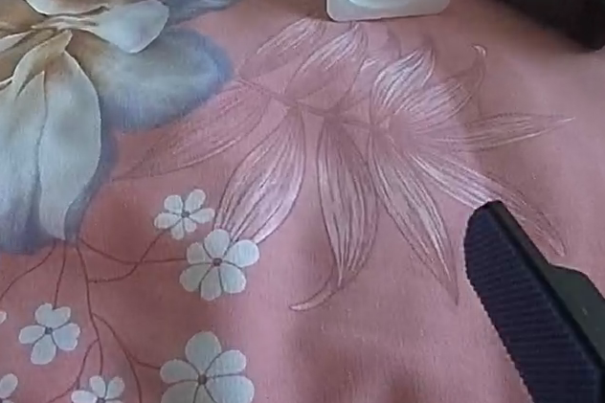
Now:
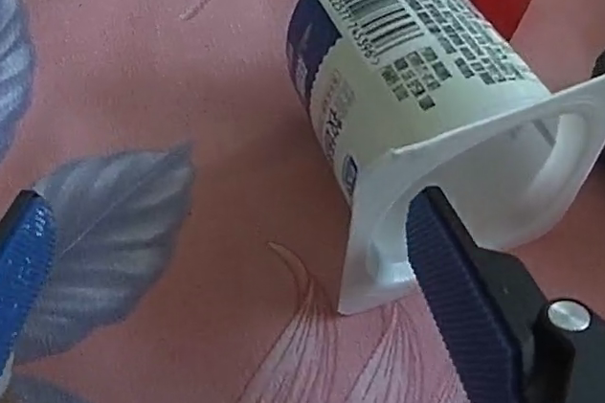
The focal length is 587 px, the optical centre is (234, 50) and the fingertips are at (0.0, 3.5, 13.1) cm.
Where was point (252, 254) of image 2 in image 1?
out of view
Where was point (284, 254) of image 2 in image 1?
[307, 0]
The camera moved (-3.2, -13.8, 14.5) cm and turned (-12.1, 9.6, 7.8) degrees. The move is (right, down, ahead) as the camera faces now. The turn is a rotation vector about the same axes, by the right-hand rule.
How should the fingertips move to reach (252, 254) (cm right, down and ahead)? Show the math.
In image 1: out of view, so can't triangulate
Depth ≈ 13.6 cm
Right of the camera ≈ 0.4 cm
Down from the camera ≈ 4.9 cm
From the fingertips = (right, down, depth) - fingertips = (0.4, 4.9, 13.6) - (0.0, 3.5, 13.1) = (0.4, 1.4, 0.5) cm
Would closing now pinch that exact spot? maybe
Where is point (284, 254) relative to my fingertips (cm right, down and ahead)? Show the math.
In image 1: (307, 0)
Lens distortion: small
Corrected for the turn = (307, 0) rotated by (12.1, -9.6, -7.8) degrees = (193, -131)
Shift in y = -131 - 254 = -385 px
Pixels from centre = -131 - 50 = -181 px
Depth = (focal length * move down - pixels from centre * move ahead) / shift = (587 * (-13.8) - (-181) * 14.5) / (-385) = (-8100.6 - (-2624.5)) / (-385) = -5476.1 / (-385) = 14.2 cm
Right of the camera ≈ 1.3 cm
Down from the camera ≈ 5.2 cm
From the fingertips = (right, down, depth) - fingertips = (1.3, 5.2, 14.2) - (0.0, 3.5, 13.1) = (1.3, 1.7, 1.1) cm
Would closing now pinch that exact spot? no
